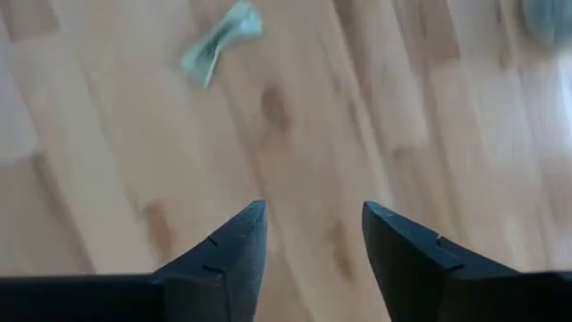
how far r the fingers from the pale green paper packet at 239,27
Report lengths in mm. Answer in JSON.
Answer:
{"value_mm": 147}
